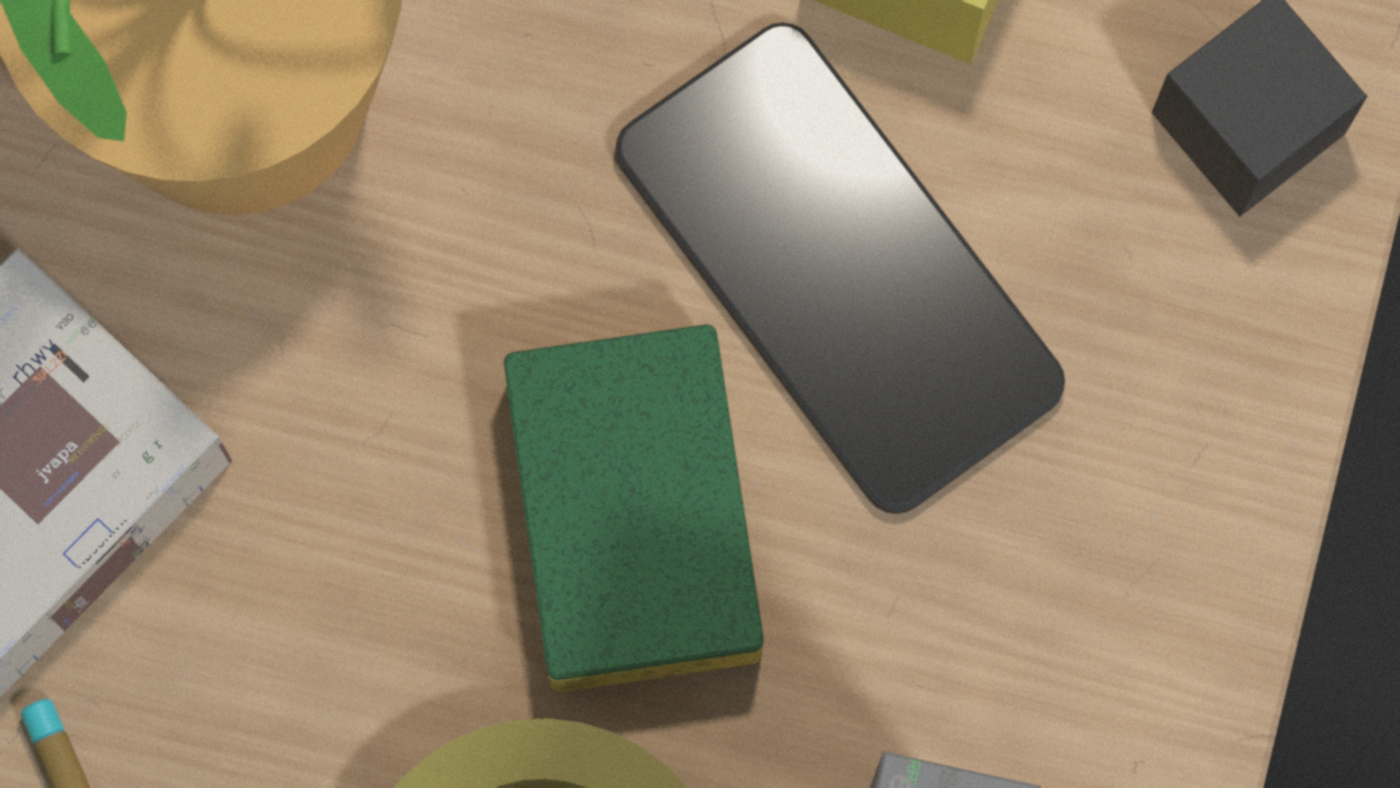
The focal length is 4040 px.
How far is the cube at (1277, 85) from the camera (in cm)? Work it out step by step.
Actual size ≈ 5.5 cm
Edge pixels: (1191, 158), (1324, 46)
Size in pixels = √((1324 − 1191)² + (158 − 46)²) = 174 px
Distance from the camera = focal length × actual size / size in pixels = 4040 × 5.5 / 174 = 127.7 cm
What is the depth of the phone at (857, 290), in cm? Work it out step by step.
Actual size ≈ 14.7 cm
Edge pixels: (696, 75), (983, 457)
Size in pixels = √((983 − 696)² + (457 − 75)²) = 478 px
Distance from the camera = focal length × actual size / size in pixels = 4040 × 14.7 / 478 = 124.2 cm
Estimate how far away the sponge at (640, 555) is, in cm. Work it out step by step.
Actual size ≈ 10.1 cm
Edge pixels: (610, 338), (658, 677)
Size in pixels = √((658 − 610)² + (677 − 338)²) = 342 px
Distance from the camera = focal length × actual size / size in pixels = 4040 × 10.1 / 342 = 119.3 cm
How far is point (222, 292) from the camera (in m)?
1.227
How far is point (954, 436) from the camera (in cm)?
121.0
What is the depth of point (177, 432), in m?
1.179
